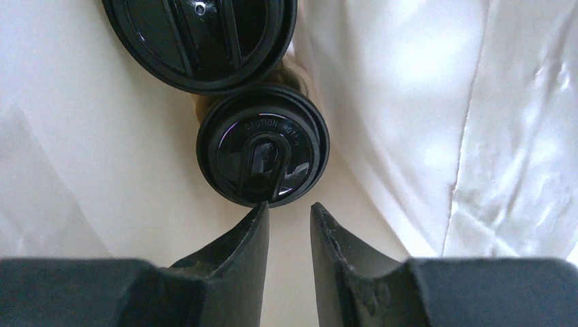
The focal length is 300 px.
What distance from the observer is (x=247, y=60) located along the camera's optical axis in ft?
0.47

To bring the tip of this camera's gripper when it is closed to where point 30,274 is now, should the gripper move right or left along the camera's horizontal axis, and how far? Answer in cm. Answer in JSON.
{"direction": "left", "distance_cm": 2.8}

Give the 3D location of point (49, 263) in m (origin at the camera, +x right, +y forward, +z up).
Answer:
(-0.028, 0.034, -0.011)

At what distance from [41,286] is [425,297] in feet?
0.14

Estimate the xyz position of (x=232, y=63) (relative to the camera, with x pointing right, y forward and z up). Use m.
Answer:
(-0.028, 0.141, 0.050)

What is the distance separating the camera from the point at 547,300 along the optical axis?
0.03m

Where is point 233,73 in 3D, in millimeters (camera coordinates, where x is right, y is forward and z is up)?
(-29, 144, 46)

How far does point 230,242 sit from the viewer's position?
0.09 m

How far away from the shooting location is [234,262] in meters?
0.07

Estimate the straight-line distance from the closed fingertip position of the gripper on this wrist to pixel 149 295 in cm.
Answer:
11.7

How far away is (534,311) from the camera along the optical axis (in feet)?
0.10

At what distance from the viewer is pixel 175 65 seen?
0.14 m

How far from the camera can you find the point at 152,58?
0.14 meters

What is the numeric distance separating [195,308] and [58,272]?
2.1cm

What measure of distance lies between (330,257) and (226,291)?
33mm

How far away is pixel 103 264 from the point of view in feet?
0.11

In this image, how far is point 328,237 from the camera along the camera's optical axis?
9.3 centimetres

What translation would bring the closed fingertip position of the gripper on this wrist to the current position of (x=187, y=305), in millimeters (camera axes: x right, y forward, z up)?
(-15, -105, -3)

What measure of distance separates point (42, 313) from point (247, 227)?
0.07m
